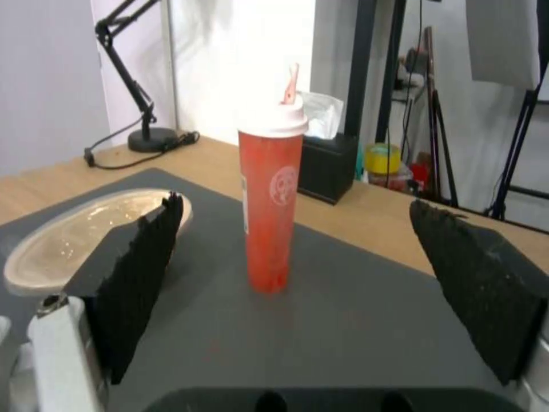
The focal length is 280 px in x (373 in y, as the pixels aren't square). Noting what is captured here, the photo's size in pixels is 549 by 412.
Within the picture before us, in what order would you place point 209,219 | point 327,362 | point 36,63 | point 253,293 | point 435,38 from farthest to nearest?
point 435,38 > point 36,63 > point 209,219 > point 253,293 > point 327,362

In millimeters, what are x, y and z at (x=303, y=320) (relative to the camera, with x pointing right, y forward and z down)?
(38, 360, 112)

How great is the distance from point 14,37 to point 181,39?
20.09 inches

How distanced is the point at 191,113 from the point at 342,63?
1.724ft

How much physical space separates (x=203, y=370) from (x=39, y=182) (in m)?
0.597

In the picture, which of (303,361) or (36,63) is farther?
(36,63)

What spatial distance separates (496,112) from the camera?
220.1 cm

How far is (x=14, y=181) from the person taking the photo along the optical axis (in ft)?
2.076

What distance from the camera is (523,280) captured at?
7.7 centimetres

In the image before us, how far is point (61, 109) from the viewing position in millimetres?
1019

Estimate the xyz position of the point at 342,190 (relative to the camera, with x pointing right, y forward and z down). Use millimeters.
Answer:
(156, 635, -26)

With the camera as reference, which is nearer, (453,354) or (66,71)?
(453,354)

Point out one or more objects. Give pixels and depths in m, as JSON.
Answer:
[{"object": "red drink cup", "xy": [270, 201], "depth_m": 0.329}, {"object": "shallow beige bowl", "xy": [75, 232], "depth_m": 0.375}]

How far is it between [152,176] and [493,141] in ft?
8.677

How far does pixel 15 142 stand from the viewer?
36.25 inches

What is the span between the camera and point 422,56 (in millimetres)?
2114

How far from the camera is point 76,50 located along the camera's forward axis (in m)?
1.030

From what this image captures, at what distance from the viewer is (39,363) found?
6.0cm
